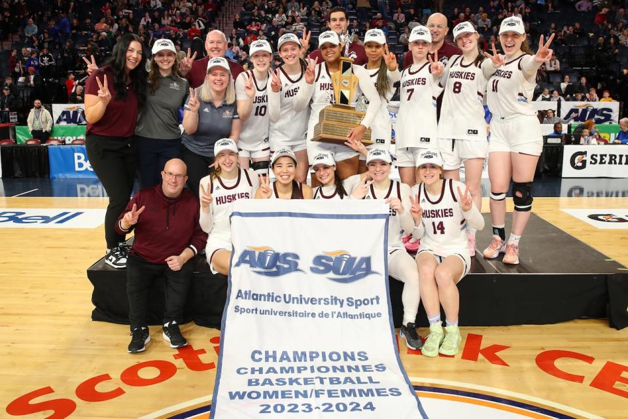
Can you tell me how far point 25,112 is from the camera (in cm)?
1486

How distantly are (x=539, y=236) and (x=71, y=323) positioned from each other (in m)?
4.36

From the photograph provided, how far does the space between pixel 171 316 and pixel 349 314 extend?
1409mm

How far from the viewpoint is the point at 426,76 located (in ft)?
15.1

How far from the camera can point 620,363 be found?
3.78 metres

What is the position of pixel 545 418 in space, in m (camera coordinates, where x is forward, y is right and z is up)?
(3.09, 1.30, -1.17)

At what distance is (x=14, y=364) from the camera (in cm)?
376

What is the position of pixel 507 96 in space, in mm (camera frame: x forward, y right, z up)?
(4496, 1583, 924)

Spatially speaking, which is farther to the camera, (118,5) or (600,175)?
(118,5)

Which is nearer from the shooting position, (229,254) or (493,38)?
(229,254)

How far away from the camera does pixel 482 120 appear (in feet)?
15.1

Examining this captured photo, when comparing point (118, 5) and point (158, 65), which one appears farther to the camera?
point (118, 5)

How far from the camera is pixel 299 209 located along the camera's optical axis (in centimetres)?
384

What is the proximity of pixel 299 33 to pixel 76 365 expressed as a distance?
13868 mm

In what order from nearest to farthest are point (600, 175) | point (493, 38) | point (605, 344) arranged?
point (605, 344) < point (600, 175) < point (493, 38)

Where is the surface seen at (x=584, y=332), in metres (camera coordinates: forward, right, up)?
(4.30, 2.12, -0.96)

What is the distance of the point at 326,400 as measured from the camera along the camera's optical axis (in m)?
3.01

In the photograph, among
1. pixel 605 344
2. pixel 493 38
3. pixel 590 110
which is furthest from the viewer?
pixel 493 38

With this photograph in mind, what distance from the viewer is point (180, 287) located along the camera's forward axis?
13.8 feet

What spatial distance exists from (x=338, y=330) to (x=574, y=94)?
13600mm

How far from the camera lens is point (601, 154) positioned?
11.8 meters

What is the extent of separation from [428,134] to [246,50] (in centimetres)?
1289

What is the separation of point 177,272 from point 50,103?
41.1 feet
